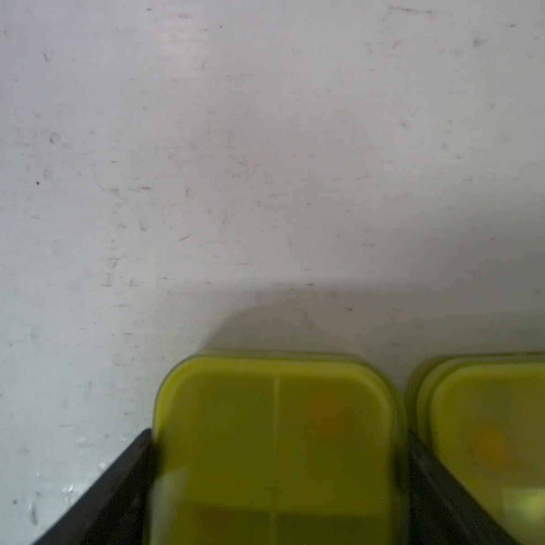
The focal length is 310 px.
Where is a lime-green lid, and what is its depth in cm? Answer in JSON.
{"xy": [279, 438], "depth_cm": 8.2}
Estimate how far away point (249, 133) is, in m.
0.118
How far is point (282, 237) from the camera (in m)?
0.112
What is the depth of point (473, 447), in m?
0.085
